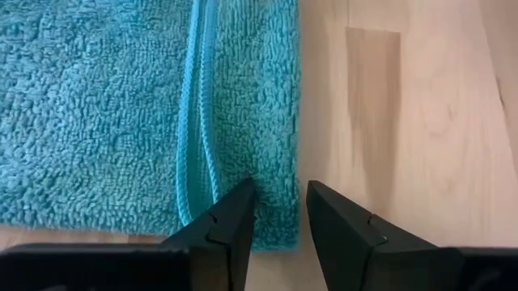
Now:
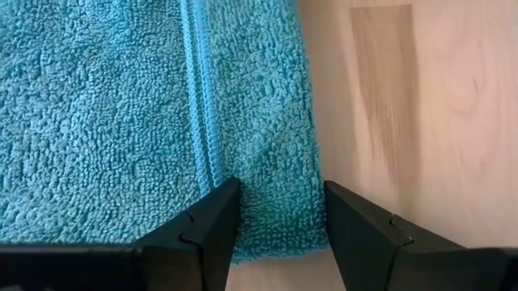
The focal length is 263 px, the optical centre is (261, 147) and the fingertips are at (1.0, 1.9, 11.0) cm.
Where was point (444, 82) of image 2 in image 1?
[422, 106]
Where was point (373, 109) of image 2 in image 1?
[357, 122]
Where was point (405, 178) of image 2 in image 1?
[379, 187]
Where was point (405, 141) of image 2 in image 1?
[382, 154]
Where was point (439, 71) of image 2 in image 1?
[418, 96]
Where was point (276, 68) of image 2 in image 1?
[270, 77]
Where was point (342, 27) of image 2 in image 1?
[338, 43]
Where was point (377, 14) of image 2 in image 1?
[370, 37]
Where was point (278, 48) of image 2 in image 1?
[274, 59]
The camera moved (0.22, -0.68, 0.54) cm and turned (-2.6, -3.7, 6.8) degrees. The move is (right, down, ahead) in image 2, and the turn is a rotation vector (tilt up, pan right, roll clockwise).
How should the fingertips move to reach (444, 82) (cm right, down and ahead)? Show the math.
Same point in image 1: (422, 106)
Lens distortion: small
Without the rotation = (422, 106) rotated by (2.6, 3.7, -6.8) degrees = (441, 71)
Disparity in y = 71 - 82 = -11 px
Pixels from centre = 71 - 147 = -76 px
Depth = (focal length × move down - pixels from centre × move ahead) / disparity = (263 × (-0.68) - (-76) × 0.54) / (-11) = (-178.84 - (-41.04)) / (-11) = -137.8 / (-11) = 12.5 cm
Right of the camera = (x - centre x) × depth / focal length = (444 - 261) × 12.5 / 263 = 8.7 cm
Down from the camera = (y - centre y) × depth / focal length = (82 - 147) × 12.5 / 263 = -3.1 cm
Offset = (right, down, depth) - fingertips = (8.7, -3.1, 12.5) - (1.0, 1.9, 11.0) = (7.7, -5.0, 1.5) cm
Between the fingers? no
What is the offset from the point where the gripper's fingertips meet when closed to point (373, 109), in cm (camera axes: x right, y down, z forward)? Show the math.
Same point in image 1: (357, 122)
Lens distortion: small
Without the rotation = (357, 122) rotated by (2.6, 3.7, -6.8) degrees = (373, 96)
Disparity in y = 96 - 109 = -13 px
Pixels from centre = 96 - 147 = -51 px
Depth = (focal length × move down - pixels from centre × move ahead) / disparity = (263 × (-0.68) - (-51) × 0.54) / (-13) = (-178.84 - (-27.54)) / (-13) = -151.3 / (-13) = 11.6 cm
Right of the camera = (x - centre x) × depth / focal length = (373 - 261) × 11.6 / 263 = 4.9 cm
Down from the camera = (y - centre y) × depth / focal length = (109 - 147) × 11.6 / 263 = -1.7 cm
Offset = (right, down, depth) - fingertips = (4.9, -1.7, 11.6) - (1.0, 1.9, 11.0) = (3.9, -3.6, 0.6) cm
Between the fingers? no
